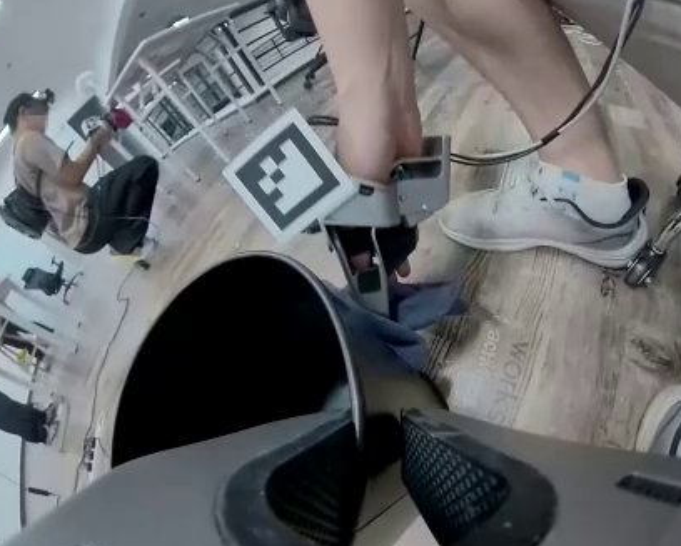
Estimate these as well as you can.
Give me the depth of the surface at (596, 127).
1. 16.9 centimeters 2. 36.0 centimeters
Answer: 1. 16.9 centimeters
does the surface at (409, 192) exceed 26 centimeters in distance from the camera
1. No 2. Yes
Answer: 1. No
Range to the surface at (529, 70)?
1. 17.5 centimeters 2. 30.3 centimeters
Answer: 1. 17.5 centimeters
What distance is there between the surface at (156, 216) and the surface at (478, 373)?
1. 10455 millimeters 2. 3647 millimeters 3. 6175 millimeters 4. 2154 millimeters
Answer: 4. 2154 millimeters
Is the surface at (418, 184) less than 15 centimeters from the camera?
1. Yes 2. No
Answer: 2. No
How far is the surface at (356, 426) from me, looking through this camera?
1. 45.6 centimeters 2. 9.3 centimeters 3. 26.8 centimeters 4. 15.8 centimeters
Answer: 2. 9.3 centimeters
